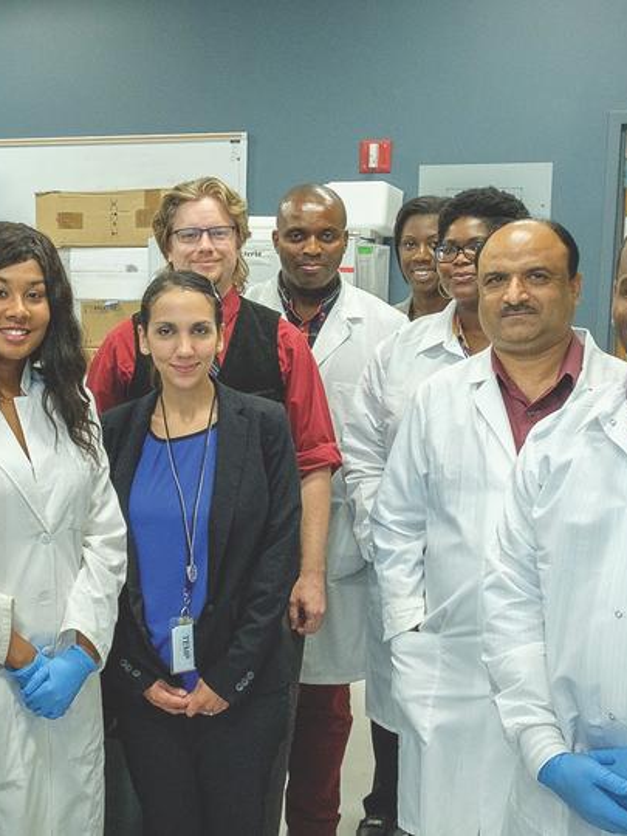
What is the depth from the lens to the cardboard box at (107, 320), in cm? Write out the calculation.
Opposite edges: (79, 307), (138, 307)
Real size across the view ≈ 26.2 cm
Size in the image = 138 − 79 = 59 px
Focal length ≈ 1080 px
Depth = focal length × real size / size in the image = 1080 × 26.2 / 59 = 479.6 cm
